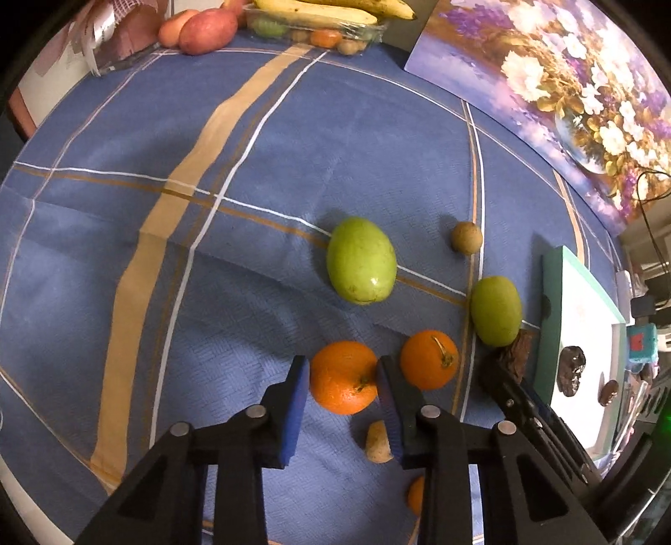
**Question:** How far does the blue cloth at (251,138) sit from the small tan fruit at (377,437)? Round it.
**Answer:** Around 22 centimetres.

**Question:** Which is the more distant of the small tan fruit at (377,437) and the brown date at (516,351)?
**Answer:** Probably the brown date.

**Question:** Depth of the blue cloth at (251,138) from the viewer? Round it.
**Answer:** Its depth is about 16 centimetres.

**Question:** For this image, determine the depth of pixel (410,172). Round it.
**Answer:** I'd say 19 centimetres.

